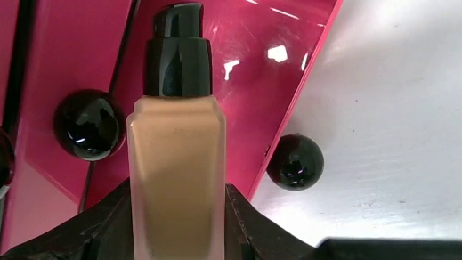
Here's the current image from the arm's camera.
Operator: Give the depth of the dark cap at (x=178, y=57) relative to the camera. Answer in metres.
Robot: about 0.112 metres
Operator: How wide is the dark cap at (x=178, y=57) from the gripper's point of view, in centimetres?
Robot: about 2.1 centimetres
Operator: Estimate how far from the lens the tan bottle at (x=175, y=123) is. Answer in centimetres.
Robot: about 11.3 centimetres
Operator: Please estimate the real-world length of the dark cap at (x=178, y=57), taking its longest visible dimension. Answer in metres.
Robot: about 0.029 metres
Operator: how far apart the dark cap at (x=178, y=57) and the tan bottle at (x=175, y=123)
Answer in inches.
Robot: about 0.8 inches
